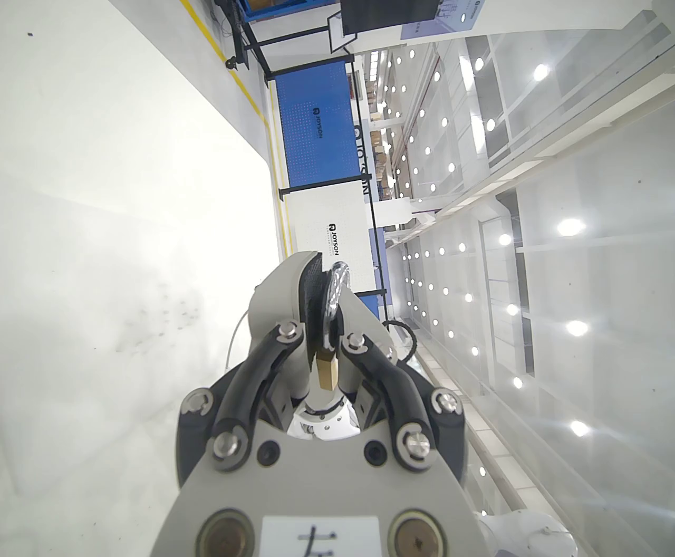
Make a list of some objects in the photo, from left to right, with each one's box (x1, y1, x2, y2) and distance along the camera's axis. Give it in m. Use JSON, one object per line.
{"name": "blue partition panel", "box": [276, 61, 360, 187], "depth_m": 2.898}
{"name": "white partition panel", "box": [285, 180, 376, 292], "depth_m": 2.942}
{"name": "black monitor", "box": [341, 0, 441, 35], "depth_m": 1.933}

